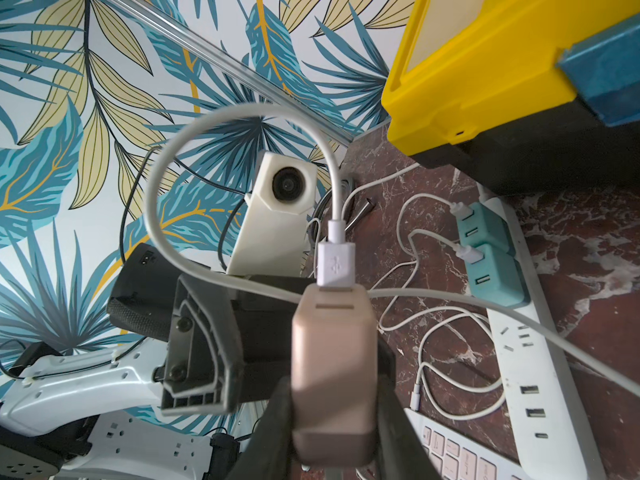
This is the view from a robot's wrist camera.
<question>Along the viewing direction, how far away is the surface at x=340, y=88?</question>
<answer>About 65.4cm</answer>
<question>What's the 3D distance the surface at x=157, y=89 to the surface at x=340, y=88?</question>
<answer>About 46.1cm</answer>
<question>For the surface at x=260, y=181 and the surface at x=145, y=165, whose distance to the camera is larger?</question>
<answer>The surface at x=145, y=165</answer>
<question>Estimate, in the real 3D scene, the distance from the surface at x=222, y=167 to the surface at x=145, y=165.</question>
<answer>About 18.1cm</answer>
<question>How far does the camera sit from the surface at x=633, y=21?</question>
<answer>About 10.2cm</answer>
